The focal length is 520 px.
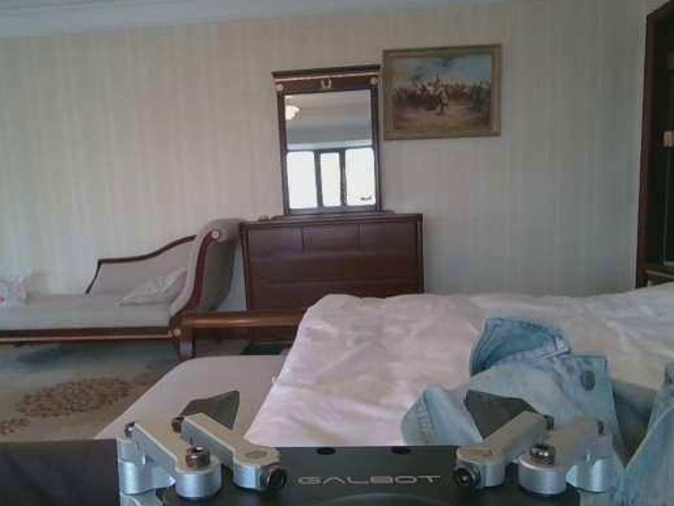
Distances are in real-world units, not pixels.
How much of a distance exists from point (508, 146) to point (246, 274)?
6.678 ft

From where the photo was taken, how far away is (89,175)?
3803 millimetres

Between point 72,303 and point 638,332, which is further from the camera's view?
point 72,303

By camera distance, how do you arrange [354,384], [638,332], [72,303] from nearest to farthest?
[354,384]
[638,332]
[72,303]

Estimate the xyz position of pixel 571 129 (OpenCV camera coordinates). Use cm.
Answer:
(163.6, -86.1, 368.0)

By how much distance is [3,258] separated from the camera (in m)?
3.869

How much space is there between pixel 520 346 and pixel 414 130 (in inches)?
133.96

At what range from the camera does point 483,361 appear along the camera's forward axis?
1.564 ft

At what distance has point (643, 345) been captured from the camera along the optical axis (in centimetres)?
116.3

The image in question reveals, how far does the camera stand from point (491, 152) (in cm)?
371.3

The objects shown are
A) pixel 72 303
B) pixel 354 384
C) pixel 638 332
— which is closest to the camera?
pixel 354 384

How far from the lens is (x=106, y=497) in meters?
0.647

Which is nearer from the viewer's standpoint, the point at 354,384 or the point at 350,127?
the point at 354,384

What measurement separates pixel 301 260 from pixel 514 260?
1582 mm

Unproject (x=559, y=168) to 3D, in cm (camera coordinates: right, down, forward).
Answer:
(157.0, -59.3, 370.6)

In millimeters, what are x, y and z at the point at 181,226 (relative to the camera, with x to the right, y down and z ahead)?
(-1157, -197, 3821)

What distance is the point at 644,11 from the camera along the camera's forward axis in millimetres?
3598

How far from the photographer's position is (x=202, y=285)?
3111 millimetres

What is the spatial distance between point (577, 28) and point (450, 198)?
1.413 metres

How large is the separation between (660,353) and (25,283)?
12.386 ft

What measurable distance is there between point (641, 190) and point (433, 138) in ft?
4.848

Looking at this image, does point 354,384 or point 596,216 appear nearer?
point 354,384

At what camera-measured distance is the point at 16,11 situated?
12.140 ft
